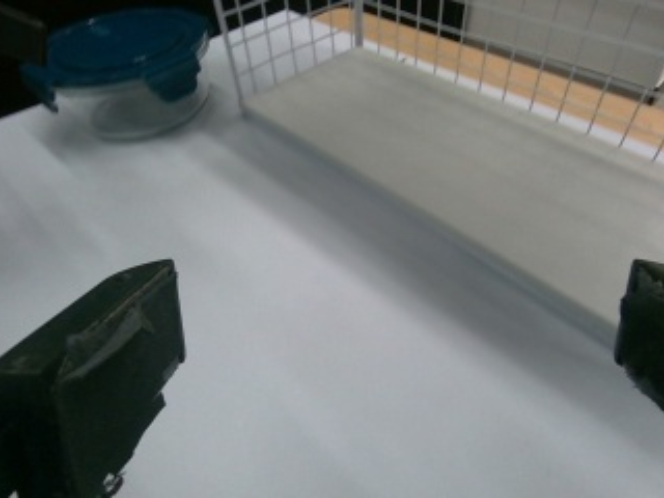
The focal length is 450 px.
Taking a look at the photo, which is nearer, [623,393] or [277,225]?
[623,393]

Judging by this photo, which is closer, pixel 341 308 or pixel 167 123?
pixel 341 308

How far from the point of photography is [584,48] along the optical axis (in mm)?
1566

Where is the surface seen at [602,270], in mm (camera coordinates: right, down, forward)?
(156, 13, 251)

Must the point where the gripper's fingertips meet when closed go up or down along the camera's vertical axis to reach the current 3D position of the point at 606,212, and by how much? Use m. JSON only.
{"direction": "up", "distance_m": 0.030}

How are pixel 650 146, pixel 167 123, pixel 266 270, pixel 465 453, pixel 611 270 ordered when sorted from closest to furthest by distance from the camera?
pixel 465 453 < pixel 611 270 < pixel 266 270 < pixel 650 146 < pixel 167 123

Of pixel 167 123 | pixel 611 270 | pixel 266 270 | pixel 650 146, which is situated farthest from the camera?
pixel 167 123

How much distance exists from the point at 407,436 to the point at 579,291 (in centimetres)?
12.5

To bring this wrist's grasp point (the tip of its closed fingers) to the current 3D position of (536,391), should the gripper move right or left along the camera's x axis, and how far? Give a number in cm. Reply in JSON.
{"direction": "right", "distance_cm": 8.9}

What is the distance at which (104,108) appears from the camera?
44.0 centimetres

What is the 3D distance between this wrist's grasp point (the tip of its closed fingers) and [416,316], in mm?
157

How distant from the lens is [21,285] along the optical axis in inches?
11.98

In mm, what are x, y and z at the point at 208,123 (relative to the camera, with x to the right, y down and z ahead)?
(-113, -115, 421)

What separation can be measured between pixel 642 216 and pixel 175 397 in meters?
0.299

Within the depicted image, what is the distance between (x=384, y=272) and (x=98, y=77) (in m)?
0.270

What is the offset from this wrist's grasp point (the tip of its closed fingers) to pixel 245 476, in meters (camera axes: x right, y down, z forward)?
(-0.055, 0.099, 0.099)

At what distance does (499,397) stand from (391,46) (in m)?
0.415

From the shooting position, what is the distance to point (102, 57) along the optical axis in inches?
14.90

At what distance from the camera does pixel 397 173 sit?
0.327 m

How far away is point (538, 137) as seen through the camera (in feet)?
1.118

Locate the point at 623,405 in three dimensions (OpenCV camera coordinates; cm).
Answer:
(14.4, 7.7, 21.3)

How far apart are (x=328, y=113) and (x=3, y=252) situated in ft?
0.868

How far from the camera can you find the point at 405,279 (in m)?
0.280

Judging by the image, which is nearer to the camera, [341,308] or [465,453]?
[465,453]

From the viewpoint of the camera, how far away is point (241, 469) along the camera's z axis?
213 millimetres

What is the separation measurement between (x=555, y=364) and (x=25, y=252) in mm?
349

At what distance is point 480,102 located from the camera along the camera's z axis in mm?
381
